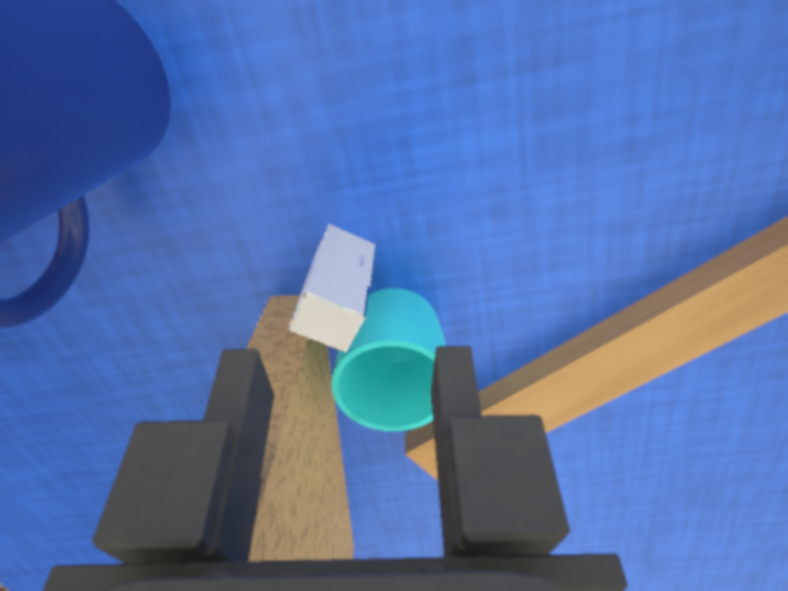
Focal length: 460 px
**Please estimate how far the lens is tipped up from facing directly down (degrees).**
32°.

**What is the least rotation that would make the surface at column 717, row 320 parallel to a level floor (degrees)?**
0°.

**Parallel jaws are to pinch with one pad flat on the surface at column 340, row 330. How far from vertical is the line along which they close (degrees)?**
0°.

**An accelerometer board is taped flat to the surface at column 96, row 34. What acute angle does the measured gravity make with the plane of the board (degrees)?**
0°.

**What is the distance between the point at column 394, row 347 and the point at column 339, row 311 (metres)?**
0.078 metres.

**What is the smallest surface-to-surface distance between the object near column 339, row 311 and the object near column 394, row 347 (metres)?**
0.008 metres.

